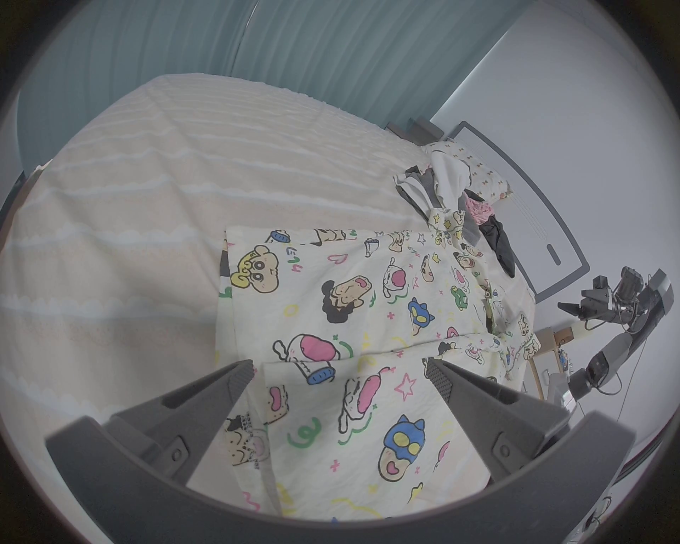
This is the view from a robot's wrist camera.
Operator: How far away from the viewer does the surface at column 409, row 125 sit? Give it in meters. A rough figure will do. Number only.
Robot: 1.42
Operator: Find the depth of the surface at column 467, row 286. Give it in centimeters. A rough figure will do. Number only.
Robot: 34
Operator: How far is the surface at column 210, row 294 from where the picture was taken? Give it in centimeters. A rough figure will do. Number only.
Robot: 13
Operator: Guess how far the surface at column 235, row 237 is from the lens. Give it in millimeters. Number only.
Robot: 153
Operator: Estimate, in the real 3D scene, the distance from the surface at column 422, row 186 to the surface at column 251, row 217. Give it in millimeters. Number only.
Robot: 406
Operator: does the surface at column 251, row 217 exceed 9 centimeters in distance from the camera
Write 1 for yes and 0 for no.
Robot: 1
